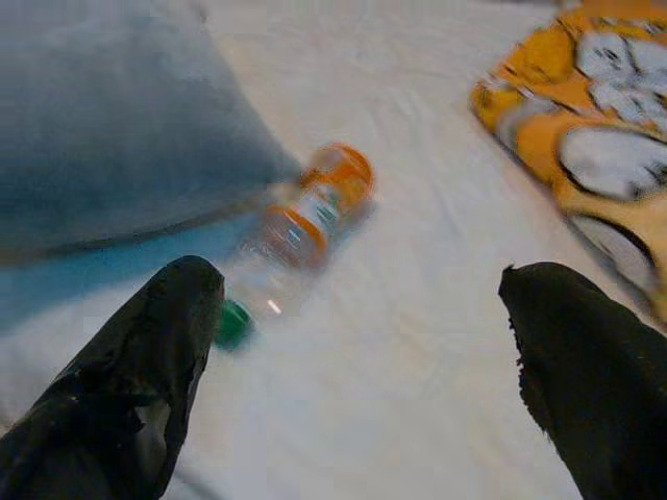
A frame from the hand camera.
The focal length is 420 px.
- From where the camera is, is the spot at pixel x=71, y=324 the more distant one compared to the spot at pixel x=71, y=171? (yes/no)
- yes
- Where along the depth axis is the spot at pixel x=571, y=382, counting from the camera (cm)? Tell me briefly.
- 7.4cm, roughly.
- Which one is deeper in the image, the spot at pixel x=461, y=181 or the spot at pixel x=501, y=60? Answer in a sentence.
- The spot at pixel x=501, y=60 sits farther back.
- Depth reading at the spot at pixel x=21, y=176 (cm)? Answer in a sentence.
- The depth is 24.6cm.
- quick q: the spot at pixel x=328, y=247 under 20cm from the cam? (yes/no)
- no
